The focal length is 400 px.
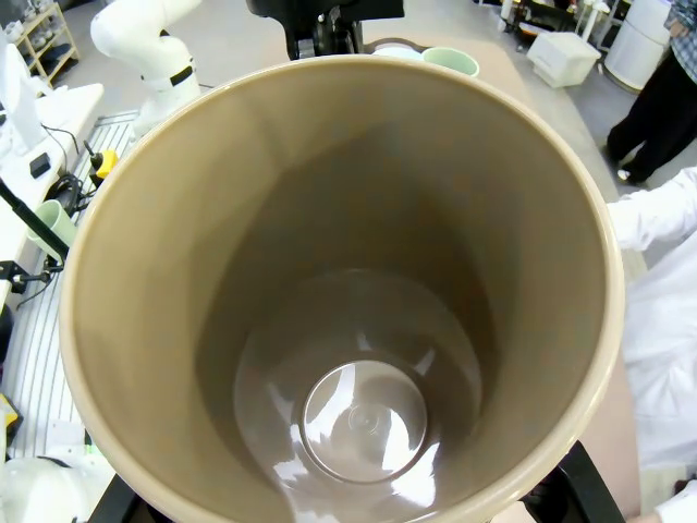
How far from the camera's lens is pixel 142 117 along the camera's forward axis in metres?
0.770

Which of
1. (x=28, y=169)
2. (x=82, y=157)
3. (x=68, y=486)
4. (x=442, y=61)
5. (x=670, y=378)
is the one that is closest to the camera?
(x=68, y=486)

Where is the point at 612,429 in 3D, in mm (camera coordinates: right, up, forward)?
(350, -216, 425)

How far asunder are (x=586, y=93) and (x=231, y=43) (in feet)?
8.245

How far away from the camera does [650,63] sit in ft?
6.706

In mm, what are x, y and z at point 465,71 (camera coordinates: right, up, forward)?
(171, 306, 539)

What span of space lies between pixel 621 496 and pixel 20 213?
3.107 feet

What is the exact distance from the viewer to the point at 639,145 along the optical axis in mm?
1739

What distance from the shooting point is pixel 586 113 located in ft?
6.986

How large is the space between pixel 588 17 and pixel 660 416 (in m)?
3.035

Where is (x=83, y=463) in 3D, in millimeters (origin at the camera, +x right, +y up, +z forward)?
(-387, -276, 423)

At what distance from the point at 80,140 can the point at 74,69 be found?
2517 mm

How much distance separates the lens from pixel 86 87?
35.66 inches

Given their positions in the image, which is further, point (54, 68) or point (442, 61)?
point (54, 68)

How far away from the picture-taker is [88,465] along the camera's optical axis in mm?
424

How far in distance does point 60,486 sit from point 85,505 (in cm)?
4.8

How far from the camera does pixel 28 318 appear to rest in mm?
633

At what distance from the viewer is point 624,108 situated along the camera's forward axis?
7.300ft

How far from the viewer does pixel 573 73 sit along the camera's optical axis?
211.3 cm

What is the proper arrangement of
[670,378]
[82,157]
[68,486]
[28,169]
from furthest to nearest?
[82,157] > [28,169] > [670,378] > [68,486]

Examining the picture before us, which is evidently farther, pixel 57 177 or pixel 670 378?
pixel 57 177

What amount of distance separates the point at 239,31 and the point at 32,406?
2.760 m

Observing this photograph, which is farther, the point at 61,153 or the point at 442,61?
the point at 61,153
